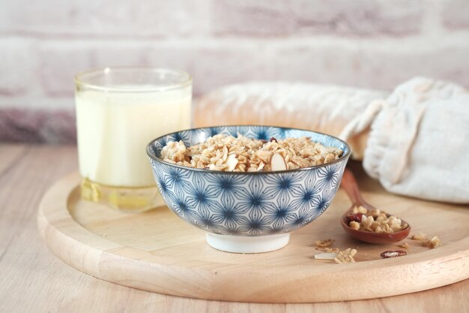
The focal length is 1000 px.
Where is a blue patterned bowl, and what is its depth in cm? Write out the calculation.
Pixel: (247, 194)
Endpoints: (159, 188), (334, 194)
Apparent size = √((334 − 159)² + (194 − 188)²) = 175 px
Physical size ≈ 10.7 cm
Distance = focal length × physical size ÷ apparent size = 1000 × 10.7 ÷ 175 = 61.1 cm
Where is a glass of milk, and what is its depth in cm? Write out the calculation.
Pixel: (126, 130)
Endpoints: (106, 203), (144, 67)
Apparent size = √((144 − 106)² + (203 − 67)²) = 141 px
Physical size ≈ 10.0 cm
Distance = focal length × physical size ÷ apparent size = 1000 × 10.0 ÷ 141 = 70.9 cm
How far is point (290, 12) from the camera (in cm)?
96.3
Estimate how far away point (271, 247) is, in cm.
63.1
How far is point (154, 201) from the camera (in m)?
0.714
